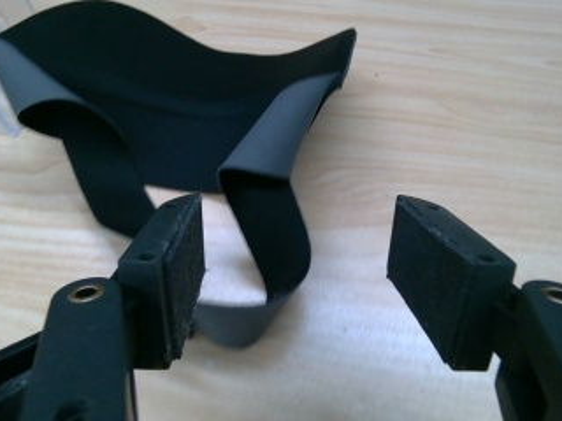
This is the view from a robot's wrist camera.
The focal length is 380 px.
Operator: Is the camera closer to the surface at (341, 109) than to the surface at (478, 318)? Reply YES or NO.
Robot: NO.
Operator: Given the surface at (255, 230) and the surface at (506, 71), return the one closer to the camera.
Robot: surface at (255, 230)
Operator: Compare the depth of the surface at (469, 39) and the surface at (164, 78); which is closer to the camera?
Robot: surface at (164, 78)
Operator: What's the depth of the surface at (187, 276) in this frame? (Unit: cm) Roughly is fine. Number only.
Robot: 8
